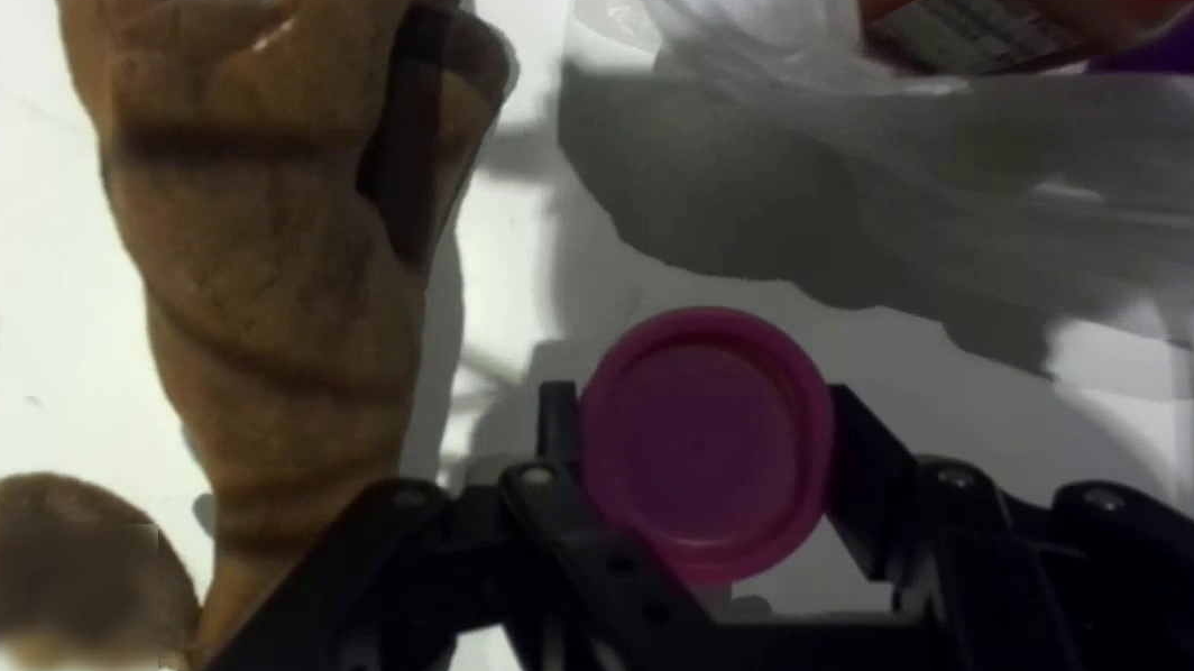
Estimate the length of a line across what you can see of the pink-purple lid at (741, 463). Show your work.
Physical size ≈ 4.9 cm
Edge pixels: (610, 350), (815, 526)
Size in pixels = √((815 − 610)² + (526 − 350)²) = 270 px
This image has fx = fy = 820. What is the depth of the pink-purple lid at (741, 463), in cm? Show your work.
Depth = focal length × physical size / size in pixels = 820 × 4.9 / 270 = 14.9 cm
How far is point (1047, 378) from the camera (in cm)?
24.1
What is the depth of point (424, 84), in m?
0.199
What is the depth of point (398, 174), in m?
0.199
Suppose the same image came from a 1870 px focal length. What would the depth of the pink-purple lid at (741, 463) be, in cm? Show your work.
Depth = focal length × physical size / size in pixels = 1870 × 4.9 / 270 = 33.9 cm
